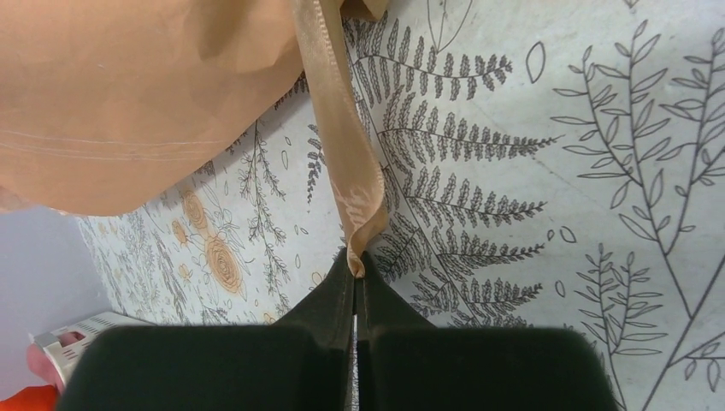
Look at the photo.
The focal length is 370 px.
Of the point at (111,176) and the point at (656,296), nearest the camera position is the point at (656,296).
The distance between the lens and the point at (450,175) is 116 millimetres.
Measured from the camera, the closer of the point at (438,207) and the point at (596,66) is the point at (596,66).
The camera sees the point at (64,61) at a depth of 114 millimetres.
